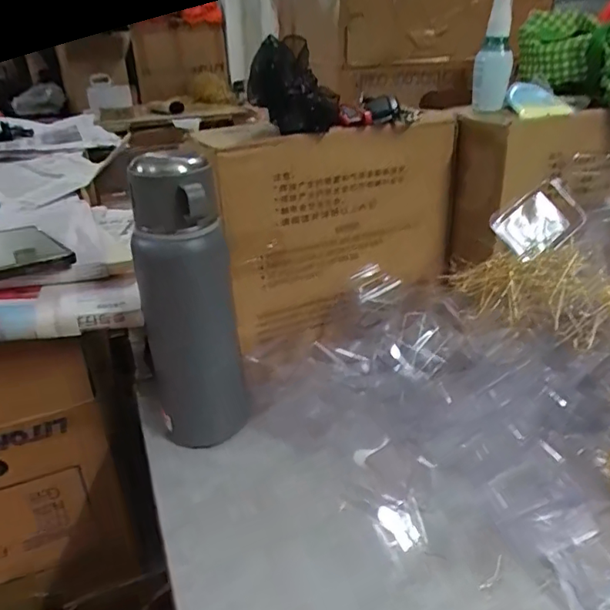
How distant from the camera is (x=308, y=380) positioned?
0.563 m

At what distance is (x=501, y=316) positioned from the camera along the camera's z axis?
53.1cm

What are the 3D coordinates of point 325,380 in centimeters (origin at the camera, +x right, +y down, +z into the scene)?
(2.2, 8.0, 56.0)

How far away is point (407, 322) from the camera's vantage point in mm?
570

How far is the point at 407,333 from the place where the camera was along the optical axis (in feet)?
1.869

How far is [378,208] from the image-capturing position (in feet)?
1.933

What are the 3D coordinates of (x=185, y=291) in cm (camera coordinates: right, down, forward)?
(-11.3, -1.3, 50.0)

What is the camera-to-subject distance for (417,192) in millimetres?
599

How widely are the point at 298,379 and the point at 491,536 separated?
0.236m

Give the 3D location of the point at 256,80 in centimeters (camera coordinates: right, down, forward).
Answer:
(-4.9, -22.4, 52.9)

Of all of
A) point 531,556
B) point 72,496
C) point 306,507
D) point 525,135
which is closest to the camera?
point 531,556

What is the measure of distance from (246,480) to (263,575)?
99mm

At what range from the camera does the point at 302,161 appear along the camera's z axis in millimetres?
521

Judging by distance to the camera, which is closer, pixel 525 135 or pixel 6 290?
pixel 6 290

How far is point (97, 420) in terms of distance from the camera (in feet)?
2.063

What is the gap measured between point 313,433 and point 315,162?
27.0cm

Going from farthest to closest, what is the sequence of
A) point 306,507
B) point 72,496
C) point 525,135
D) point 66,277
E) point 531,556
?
point 72,496 > point 525,135 > point 66,277 > point 306,507 > point 531,556

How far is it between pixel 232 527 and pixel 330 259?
294mm

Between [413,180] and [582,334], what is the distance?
23.8cm

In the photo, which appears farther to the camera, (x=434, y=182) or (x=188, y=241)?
(x=434, y=182)

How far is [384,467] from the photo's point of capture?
482mm

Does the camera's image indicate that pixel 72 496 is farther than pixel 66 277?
Yes

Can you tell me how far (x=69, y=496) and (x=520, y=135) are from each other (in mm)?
670
